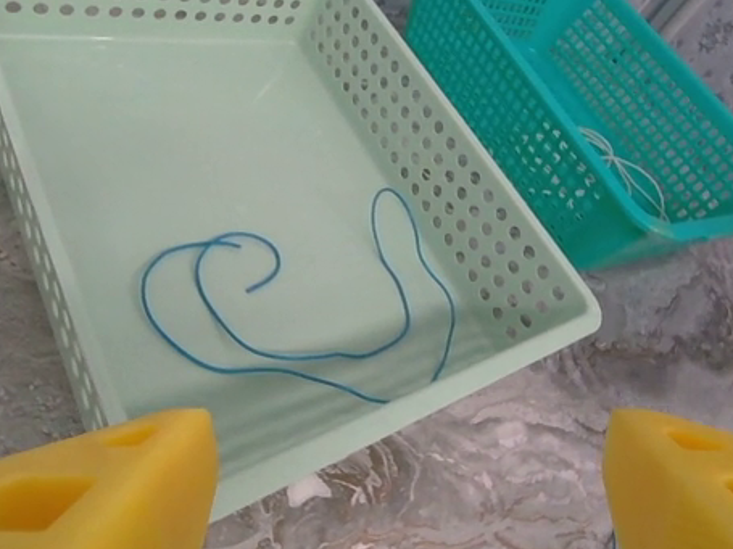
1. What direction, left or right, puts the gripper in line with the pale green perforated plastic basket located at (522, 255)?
right
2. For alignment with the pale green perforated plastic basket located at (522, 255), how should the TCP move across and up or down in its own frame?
right by 69 millimetres and down by 118 millimetres
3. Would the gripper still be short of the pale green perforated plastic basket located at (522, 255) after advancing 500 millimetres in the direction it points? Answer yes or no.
no
